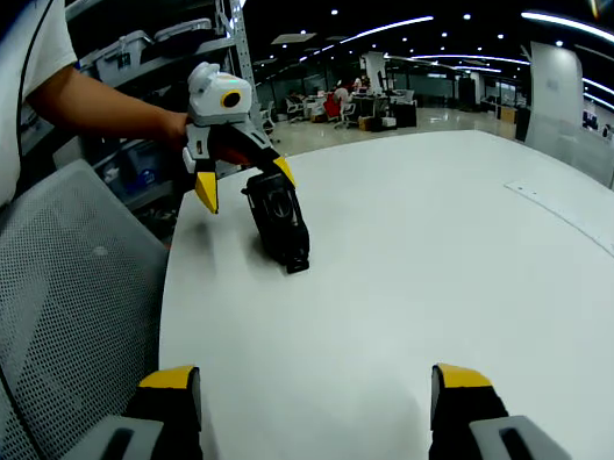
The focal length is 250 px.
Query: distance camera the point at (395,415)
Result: Somewhere near 111 millimeters.
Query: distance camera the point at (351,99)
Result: Somewhere near 4415 millimeters.
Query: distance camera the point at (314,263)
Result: Somewhere near 251 millimeters.
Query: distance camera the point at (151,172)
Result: Somewhere near 1025 millimeters.
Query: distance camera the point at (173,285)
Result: Somewhere near 257 millimeters.
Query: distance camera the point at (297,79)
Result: Somewhere near 5327 millimeters.
